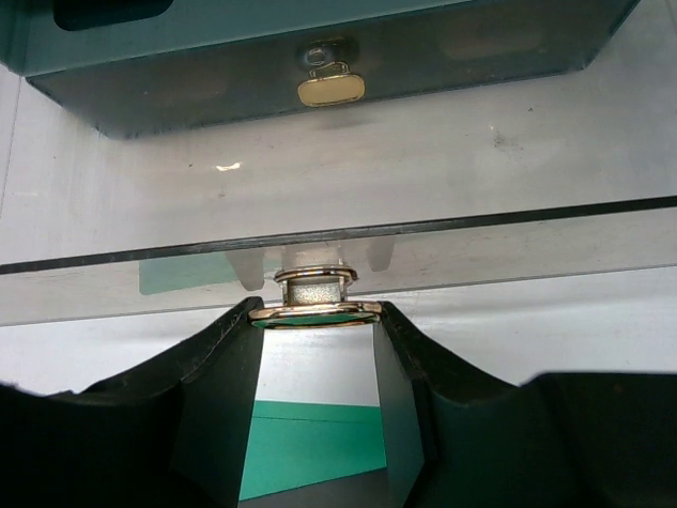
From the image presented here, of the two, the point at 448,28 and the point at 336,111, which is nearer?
the point at 448,28

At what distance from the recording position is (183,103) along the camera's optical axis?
10.39 inches

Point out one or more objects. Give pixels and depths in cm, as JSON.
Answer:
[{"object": "small shiny gold metal handle", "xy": [314, 283], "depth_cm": 12.7}]

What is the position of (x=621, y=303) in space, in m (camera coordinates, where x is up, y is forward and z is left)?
(-0.030, 0.249, -0.170)

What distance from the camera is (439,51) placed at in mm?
239

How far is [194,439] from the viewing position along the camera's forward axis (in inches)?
2.94

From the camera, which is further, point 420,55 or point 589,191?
point 589,191

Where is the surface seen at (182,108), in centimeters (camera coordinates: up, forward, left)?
(9.4, 26.9, 10.1)

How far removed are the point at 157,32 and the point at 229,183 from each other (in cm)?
10.1

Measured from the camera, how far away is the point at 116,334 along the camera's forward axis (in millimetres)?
281

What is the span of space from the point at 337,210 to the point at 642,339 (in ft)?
0.655

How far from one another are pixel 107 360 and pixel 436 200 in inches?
9.64

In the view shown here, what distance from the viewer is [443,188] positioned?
0.274 meters

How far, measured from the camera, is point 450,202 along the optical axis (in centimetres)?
27.2

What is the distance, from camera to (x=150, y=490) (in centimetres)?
6.3

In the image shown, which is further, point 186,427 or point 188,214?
point 188,214

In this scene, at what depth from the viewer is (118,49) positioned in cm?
21.9

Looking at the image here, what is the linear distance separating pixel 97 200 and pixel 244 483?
22.0 centimetres
